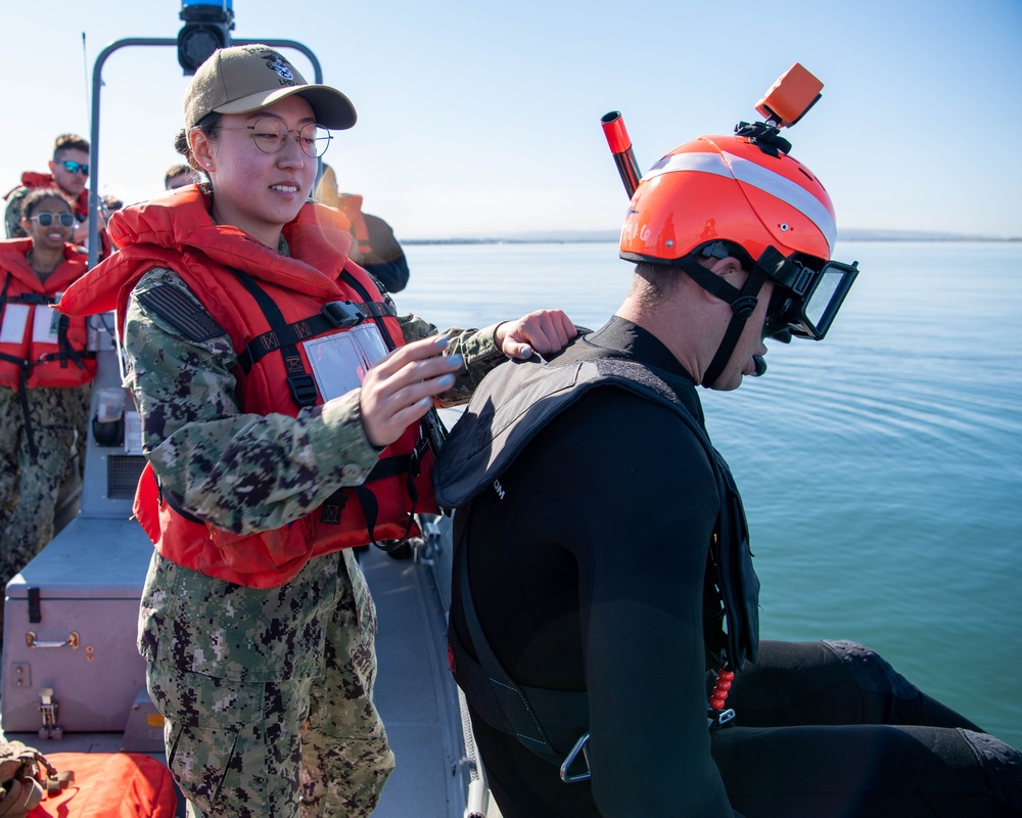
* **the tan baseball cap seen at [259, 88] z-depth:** 148 cm
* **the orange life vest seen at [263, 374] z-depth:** 143 cm
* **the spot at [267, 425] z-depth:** 129 cm
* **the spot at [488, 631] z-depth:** 136 cm
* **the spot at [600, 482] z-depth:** 119 cm
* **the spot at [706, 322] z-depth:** 142 cm
